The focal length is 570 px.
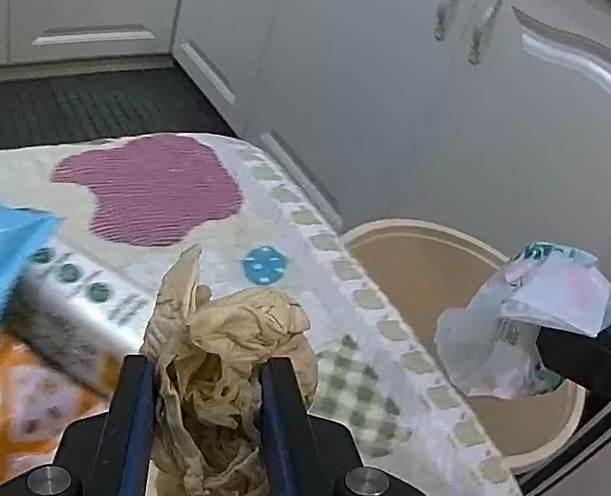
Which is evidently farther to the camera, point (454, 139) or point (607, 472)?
point (454, 139)

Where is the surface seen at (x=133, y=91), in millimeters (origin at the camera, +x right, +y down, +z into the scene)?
(-444, -414, 1414)

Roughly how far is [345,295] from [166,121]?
111.5 centimetres

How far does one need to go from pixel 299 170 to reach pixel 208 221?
0.79m

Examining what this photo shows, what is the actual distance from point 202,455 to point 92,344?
13.7 centimetres

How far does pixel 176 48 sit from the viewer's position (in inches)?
58.71

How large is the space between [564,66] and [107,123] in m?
1.03

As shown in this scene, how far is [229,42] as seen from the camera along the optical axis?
126.2cm

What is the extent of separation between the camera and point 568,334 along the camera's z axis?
0.451 ft

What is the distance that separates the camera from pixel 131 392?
9.9 centimetres

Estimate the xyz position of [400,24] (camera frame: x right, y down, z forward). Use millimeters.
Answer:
(158, -344, 836)

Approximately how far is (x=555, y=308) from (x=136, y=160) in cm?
32.7

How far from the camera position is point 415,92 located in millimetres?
844

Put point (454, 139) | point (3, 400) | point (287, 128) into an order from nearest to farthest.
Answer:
point (3, 400) → point (454, 139) → point (287, 128)

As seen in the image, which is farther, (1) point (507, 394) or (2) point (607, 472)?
(2) point (607, 472)

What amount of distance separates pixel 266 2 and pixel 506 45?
1.958 ft

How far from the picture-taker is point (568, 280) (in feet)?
0.47

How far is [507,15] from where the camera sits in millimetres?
678

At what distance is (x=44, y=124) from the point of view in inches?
47.93

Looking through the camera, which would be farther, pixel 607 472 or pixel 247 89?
pixel 247 89

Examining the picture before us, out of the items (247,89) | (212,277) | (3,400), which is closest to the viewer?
(3,400)

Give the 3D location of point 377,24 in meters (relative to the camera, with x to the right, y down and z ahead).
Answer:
(0.127, -0.359, 0.874)

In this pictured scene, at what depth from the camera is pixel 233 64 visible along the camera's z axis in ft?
4.18
